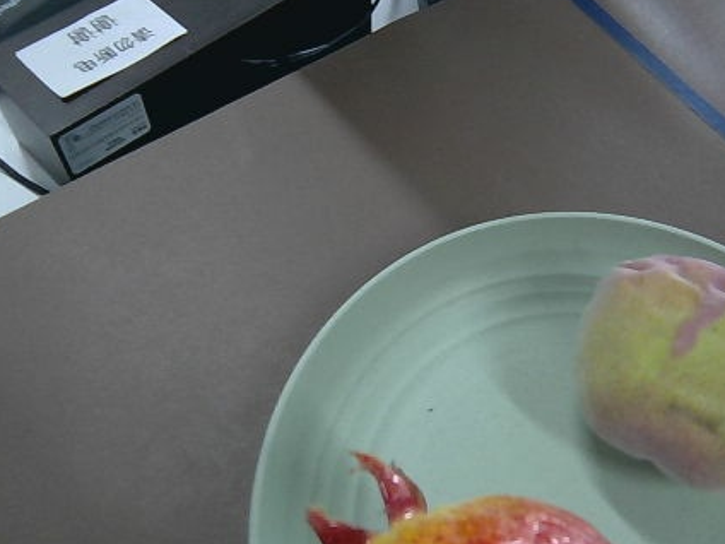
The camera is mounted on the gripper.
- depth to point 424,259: 30 centimeters
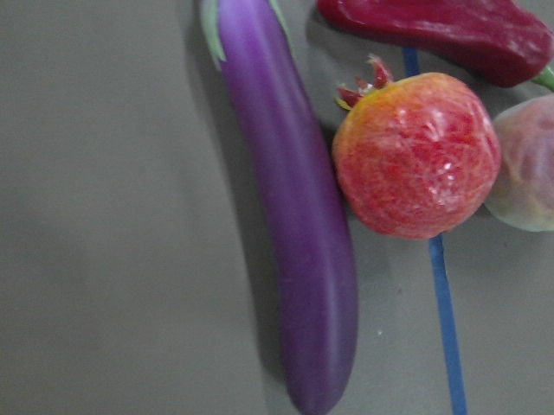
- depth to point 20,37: 20 centimeters
